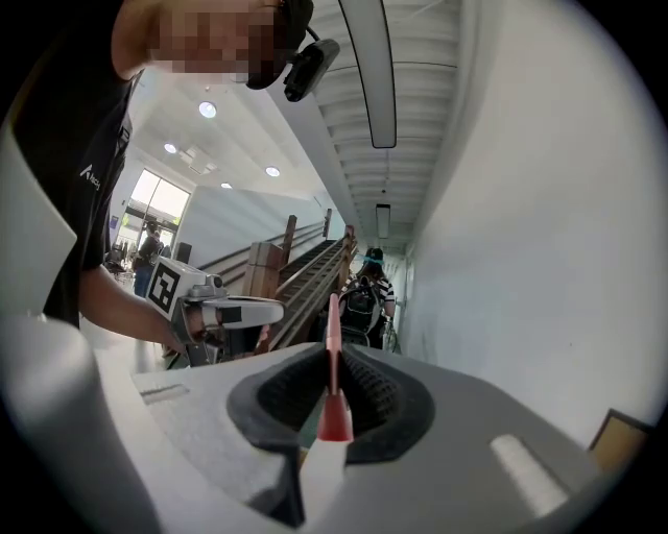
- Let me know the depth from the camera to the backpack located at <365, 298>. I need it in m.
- roughly 1.225 meters
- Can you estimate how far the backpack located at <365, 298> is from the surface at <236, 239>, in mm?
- roughly 2297 millimeters
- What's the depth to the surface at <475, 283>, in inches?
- roughly 29.3 inches
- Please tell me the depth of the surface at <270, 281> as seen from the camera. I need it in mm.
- roughly 991 millimeters
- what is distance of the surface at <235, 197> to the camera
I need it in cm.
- roughly 220.7 centimeters
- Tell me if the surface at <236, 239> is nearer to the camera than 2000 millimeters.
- no
